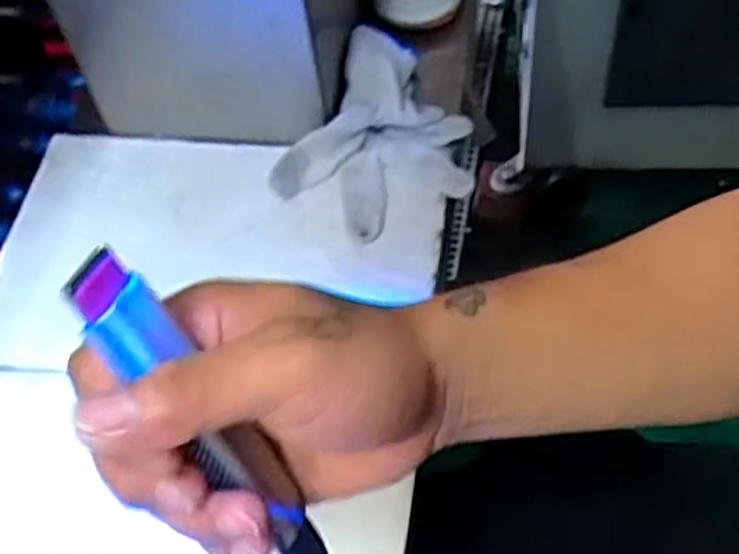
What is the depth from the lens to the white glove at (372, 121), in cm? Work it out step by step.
Opposite edges: (382, 30), (281, 198)
Real span parallel to the image plane ≈ 13.7 cm
Span in the image = √((382 - 281)² + (198 - 30)²) = 196 px
Focal length ≈ 810 px
Distance = focal length · real span / span in the image = 810 · 13.7 / 196 = 56.6 cm
